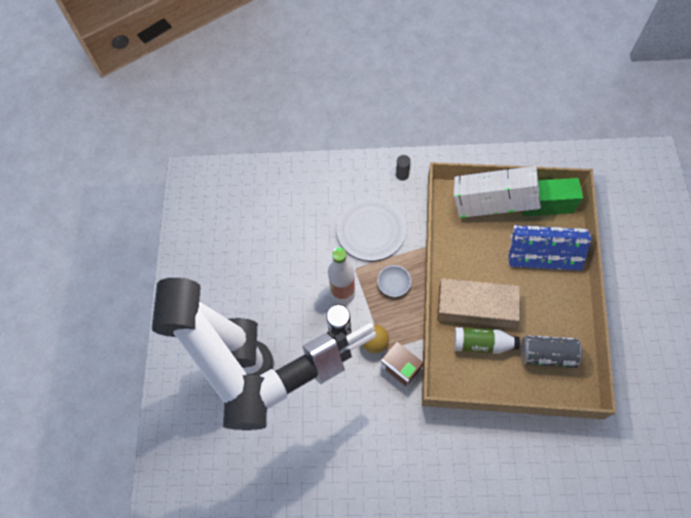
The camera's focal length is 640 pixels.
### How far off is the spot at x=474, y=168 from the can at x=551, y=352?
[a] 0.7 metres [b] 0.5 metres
b

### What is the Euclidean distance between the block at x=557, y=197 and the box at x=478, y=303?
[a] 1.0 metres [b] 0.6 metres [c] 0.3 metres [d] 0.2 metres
c

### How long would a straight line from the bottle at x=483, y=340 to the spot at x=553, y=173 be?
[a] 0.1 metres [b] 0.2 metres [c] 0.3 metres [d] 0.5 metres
d

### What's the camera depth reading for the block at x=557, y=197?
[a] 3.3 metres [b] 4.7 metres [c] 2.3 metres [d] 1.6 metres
d

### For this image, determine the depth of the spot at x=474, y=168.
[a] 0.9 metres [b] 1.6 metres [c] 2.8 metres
b

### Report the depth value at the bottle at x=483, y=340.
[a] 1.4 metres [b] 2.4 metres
a

